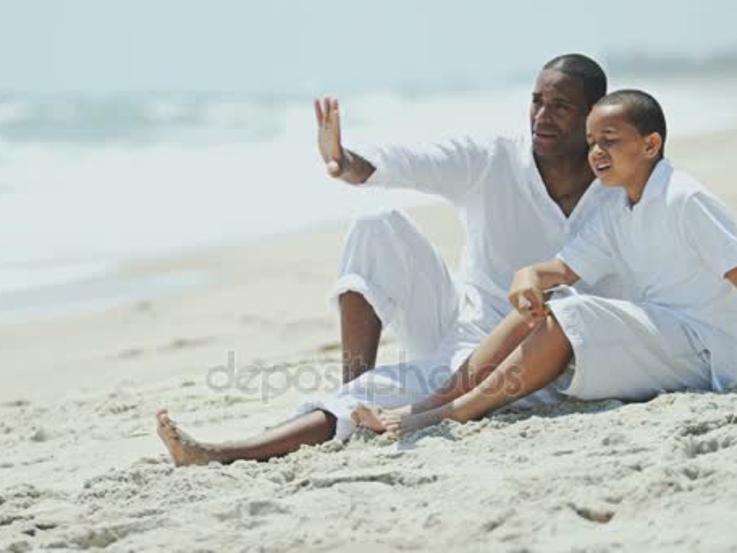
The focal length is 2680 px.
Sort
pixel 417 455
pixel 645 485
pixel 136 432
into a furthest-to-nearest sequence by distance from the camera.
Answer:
pixel 136 432 > pixel 417 455 > pixel 645 485

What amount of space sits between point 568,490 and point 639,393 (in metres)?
1.67

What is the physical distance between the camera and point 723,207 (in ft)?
23.8

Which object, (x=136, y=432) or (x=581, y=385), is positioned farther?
(x=136, y=432)

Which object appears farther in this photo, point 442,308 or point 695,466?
point 442,308

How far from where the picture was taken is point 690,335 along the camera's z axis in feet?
24.1

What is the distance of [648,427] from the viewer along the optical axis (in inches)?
264

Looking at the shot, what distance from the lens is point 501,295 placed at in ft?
26.2

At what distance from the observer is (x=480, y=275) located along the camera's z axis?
26.5 feet

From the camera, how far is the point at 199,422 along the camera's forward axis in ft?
29.5

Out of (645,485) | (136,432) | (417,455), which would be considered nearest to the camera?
(645,485)

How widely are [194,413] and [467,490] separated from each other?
3417 mm

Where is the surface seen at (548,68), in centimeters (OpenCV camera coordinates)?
(53, -61, 787)

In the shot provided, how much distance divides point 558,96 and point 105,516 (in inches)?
86.8

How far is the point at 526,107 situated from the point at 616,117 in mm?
42104

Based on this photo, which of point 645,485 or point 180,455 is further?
point 180,455

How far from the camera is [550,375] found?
7.25m

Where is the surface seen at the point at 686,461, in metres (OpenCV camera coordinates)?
(0.72, 0.42, 6.07)

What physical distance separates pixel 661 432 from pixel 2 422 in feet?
12.0

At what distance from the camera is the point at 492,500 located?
19.2 feet

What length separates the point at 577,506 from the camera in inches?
222

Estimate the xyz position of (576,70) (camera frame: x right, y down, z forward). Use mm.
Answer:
(604, -599, 7802)

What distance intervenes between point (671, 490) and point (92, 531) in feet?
4.28
